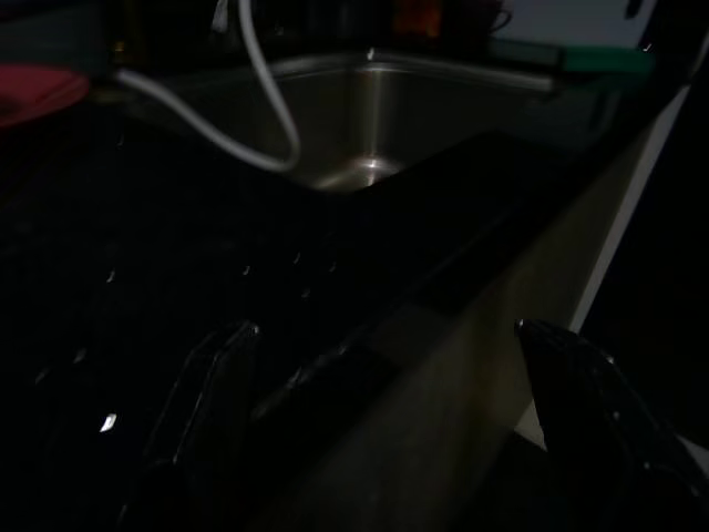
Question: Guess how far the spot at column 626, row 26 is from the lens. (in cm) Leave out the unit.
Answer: 70.3

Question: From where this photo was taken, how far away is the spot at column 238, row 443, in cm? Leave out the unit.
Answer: 8.9

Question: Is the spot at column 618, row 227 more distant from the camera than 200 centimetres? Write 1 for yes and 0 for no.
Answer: 0

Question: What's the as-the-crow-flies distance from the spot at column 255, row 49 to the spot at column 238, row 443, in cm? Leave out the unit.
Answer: 41.0

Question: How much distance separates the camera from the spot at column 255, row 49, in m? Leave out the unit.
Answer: 0.417

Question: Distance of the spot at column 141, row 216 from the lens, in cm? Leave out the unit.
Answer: 19.3

